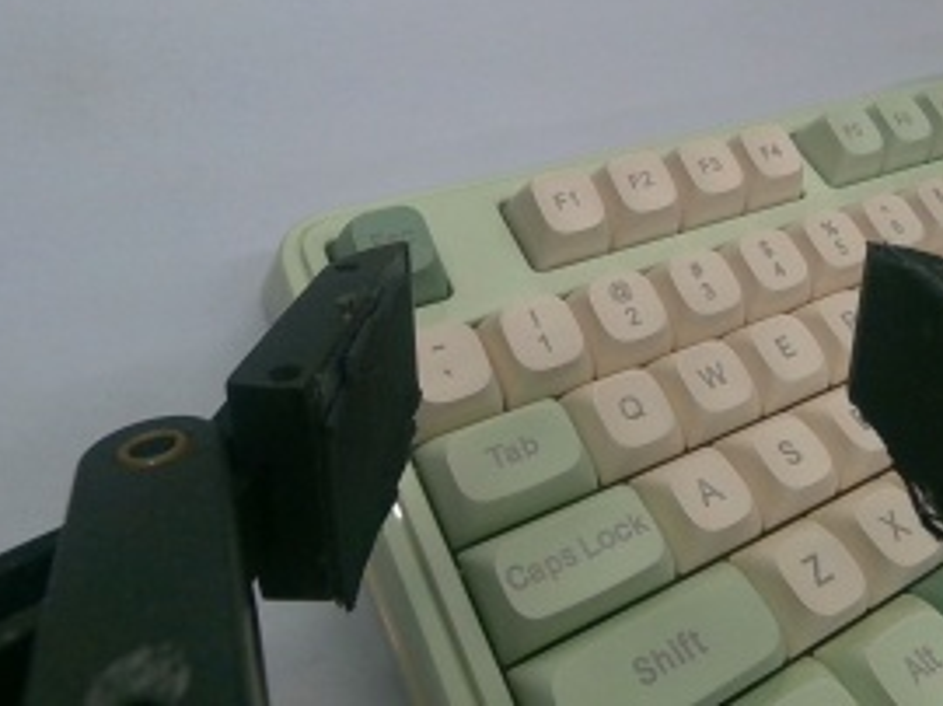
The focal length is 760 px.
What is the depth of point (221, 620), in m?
0.05
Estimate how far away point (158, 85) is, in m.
0.21
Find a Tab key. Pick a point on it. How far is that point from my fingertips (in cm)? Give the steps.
Where the fingertips would meet: pixel (626, 300), depth ≈ 11.2 cm
Tab key: pixel (511, 456), depth ≈ 12.5 cm
Forward = object depth - fingertip depth = 12.5 - 11.2 = 1.3 cm
Right of the fingertips ≈ -1.8 cm
Down from the fingertips ≈ 2.6 cm
Total distance = sqrt(forward^2 + right^2 + down^2) = sqrt(1.3^2 + (-1.8)^2 + 2.6^2) = 3.4 cm
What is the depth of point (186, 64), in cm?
22.3
